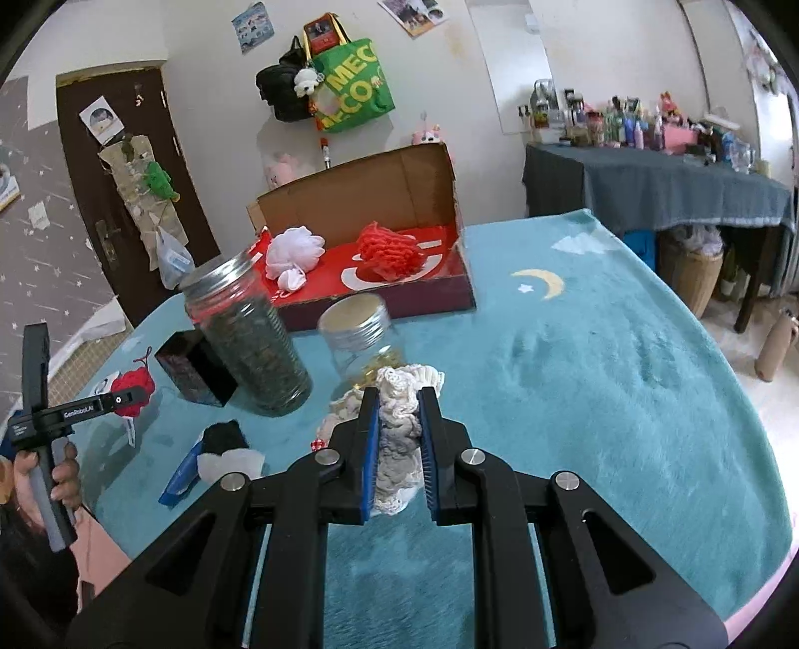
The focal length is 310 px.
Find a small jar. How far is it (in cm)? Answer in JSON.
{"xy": [364, 343], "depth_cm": 16.8}
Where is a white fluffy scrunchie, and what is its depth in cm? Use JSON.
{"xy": [400, 476], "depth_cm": 10.5}
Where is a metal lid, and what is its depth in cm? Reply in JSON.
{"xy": [217, 273], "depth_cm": 16.8}
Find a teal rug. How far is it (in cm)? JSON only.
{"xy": [581, 366], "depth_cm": 19.0}
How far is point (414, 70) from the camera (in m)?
1.031
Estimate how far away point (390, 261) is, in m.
0.347
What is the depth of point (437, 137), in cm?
115.5
